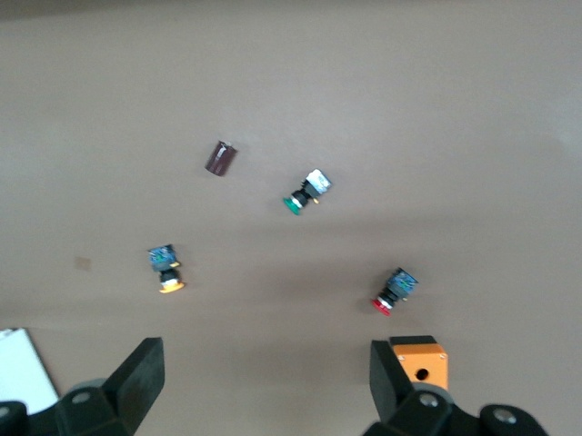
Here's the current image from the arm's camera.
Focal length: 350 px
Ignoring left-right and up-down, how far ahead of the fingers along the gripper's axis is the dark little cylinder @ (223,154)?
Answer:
42 cm along the approach axis.
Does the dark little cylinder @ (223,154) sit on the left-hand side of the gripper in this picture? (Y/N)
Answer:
Y
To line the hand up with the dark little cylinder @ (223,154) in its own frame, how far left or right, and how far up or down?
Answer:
It's 10 cm to the left and 12 cm up.
